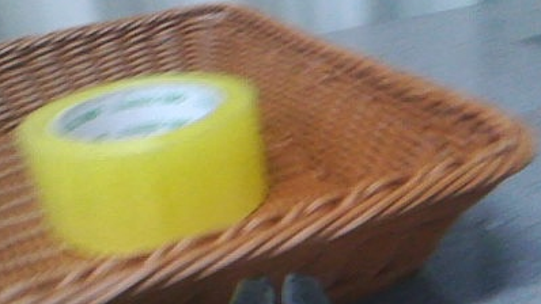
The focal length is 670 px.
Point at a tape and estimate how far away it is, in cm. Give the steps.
Pixel: (148, 162)
Edges: (38, 189), (259, 134)
Size in the image = √((259 - 38)² + (189 - 134)²) = 228 px
True size ≈ 10.1 cm
Distance from the camera = focal length × true size / size in the image = 670 × 10.1 / 228 = 29.7 cm
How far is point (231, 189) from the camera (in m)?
0.300
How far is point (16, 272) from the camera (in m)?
0.294
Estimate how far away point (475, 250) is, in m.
0.292
